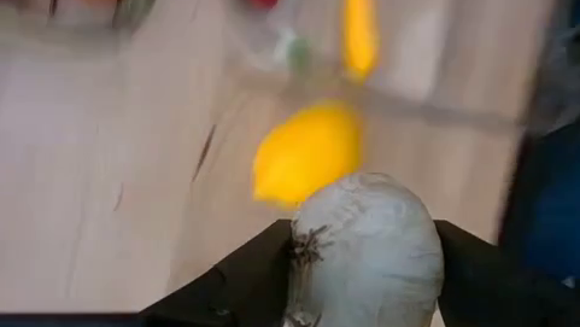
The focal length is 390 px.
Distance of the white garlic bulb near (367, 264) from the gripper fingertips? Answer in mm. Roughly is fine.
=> 26
